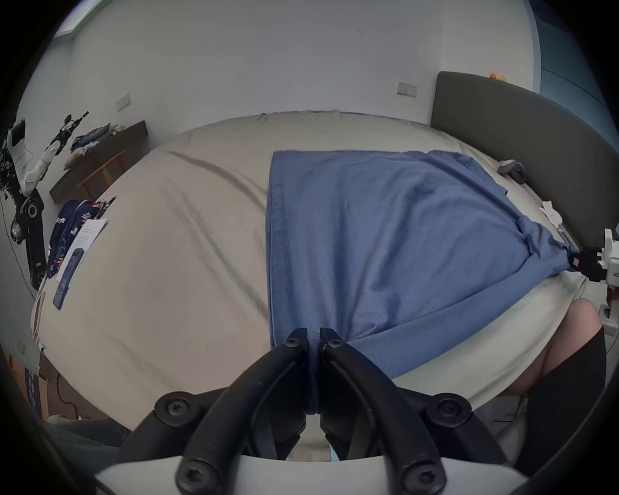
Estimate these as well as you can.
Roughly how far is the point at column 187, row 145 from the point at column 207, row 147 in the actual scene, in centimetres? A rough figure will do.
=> Roughly 21 cm.
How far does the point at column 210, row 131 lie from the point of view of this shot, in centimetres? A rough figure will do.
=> Roughly 84 cm.
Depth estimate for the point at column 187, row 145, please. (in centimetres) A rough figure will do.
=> Roughly 68 cm.
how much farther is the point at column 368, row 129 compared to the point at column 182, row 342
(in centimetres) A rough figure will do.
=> Roughly 56 cm.
